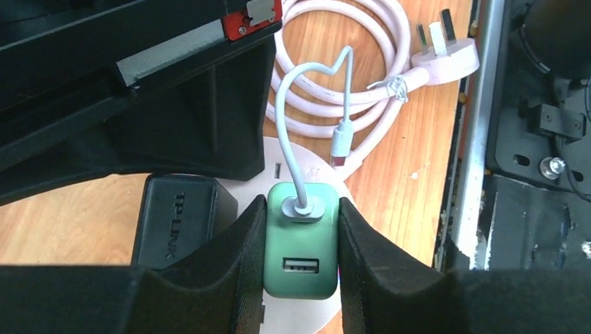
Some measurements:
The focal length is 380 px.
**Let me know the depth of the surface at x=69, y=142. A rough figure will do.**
10 centimeters

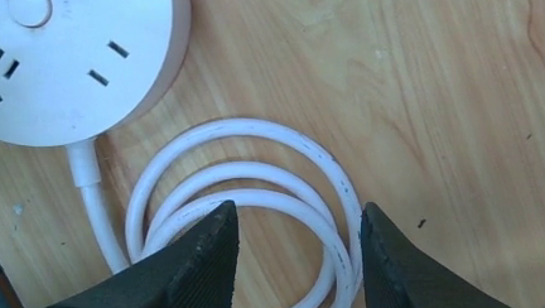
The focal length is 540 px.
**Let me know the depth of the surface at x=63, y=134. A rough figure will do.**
20 centimeters

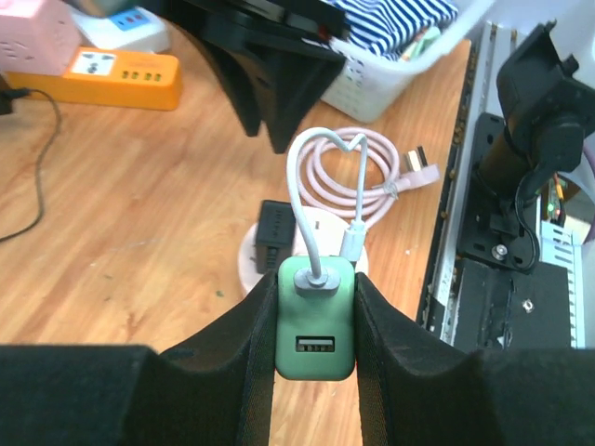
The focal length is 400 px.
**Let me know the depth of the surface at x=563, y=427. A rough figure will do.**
3 centimeters

